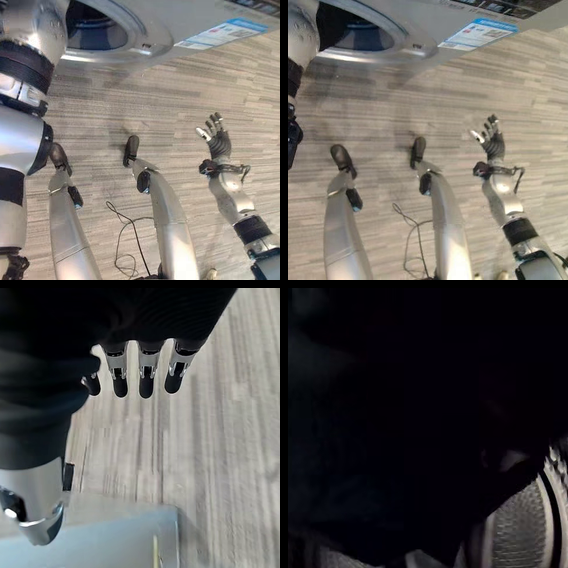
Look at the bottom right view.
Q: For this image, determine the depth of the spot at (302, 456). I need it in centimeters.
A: I'd say 8.8 cm.
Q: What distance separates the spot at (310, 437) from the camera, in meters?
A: About 0.088 m from the camera.
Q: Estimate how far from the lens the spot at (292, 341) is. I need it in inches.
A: 3.6 in or so.
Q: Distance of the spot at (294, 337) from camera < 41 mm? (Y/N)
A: N
